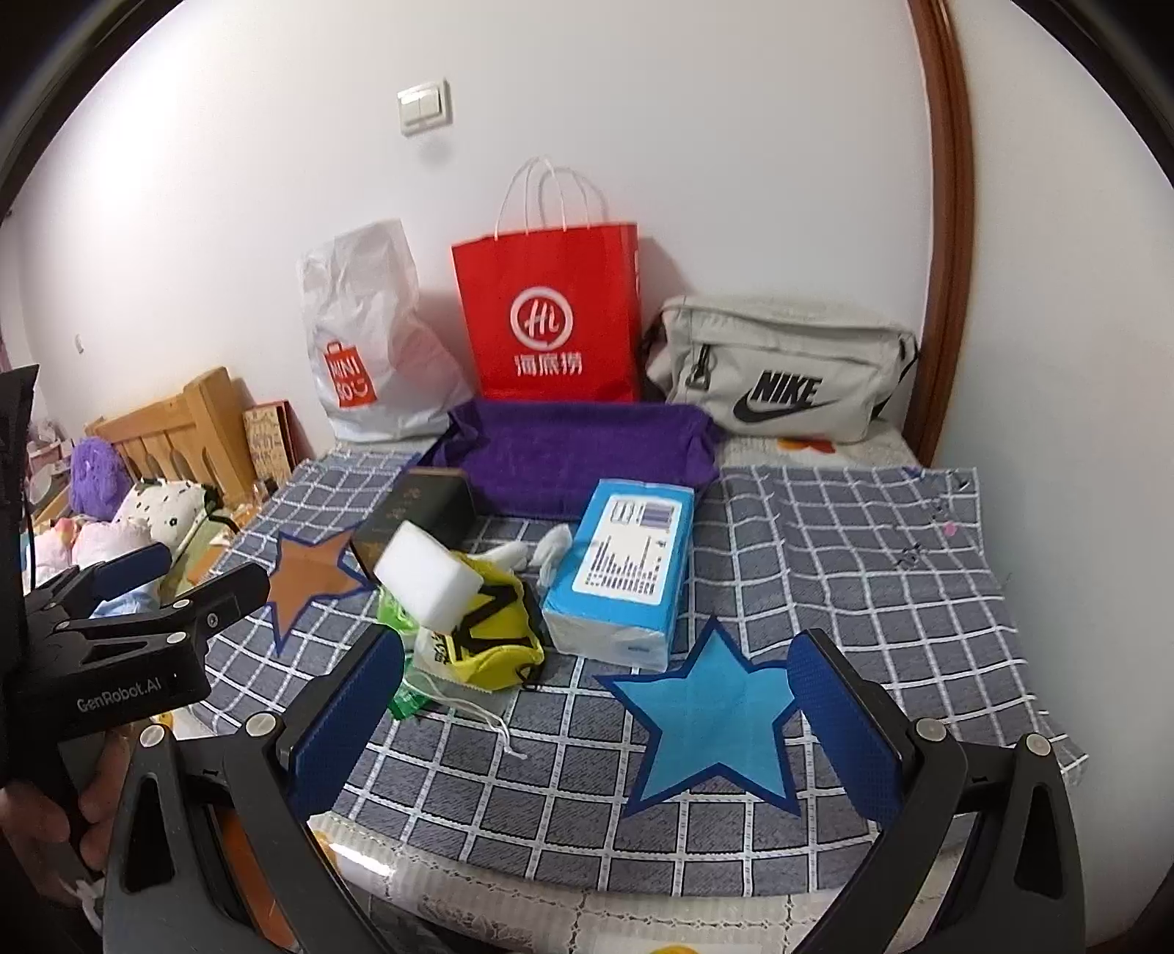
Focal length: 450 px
> Suppose the blue tissue pack got nudged directly toward the sponge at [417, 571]. Would it move to the left or right in the image?
left
> If a robot told to pick up whichever of the sponge or the blue tissue pack is on the left grabbed the wrong one, which did it grab?
the blue tissue pack
> If both sat the same distance from one lamp, which of the blue tissue pack or the sponge would cast the larger shadow?
the blue tissue pack
